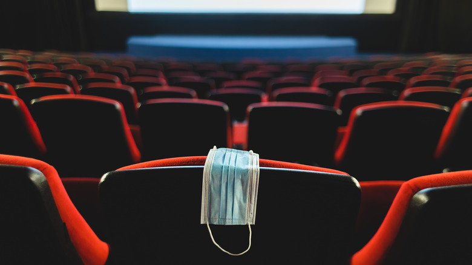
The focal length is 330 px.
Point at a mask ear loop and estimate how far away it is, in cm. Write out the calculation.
Location: (227, 251)
Opposite edges: (210, 236), (250, 246)
Size in the image = √((250 − 210)² + (246 − 236)²) = 41 px
True size ≈ 7.2 cm
Distance from the camera = focal length × true size ÷ size in the image = 330 × 7.2 ÷ 41 = 58.0 cm
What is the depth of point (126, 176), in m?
0.579
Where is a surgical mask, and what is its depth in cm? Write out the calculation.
Location: (229, 189)
Opposite edges: (224, 251), (233, 149)
Size in the image = √((233 − 224)² + (251 − 149)²) = 102 px
True size ≈ 18.1 cm
Distance from the camera = focal length × true size ÷ size in the image = 330 × 18.1 ÷ 102 = 58.6 cm
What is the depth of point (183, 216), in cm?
61.4
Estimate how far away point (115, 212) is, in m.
0.612
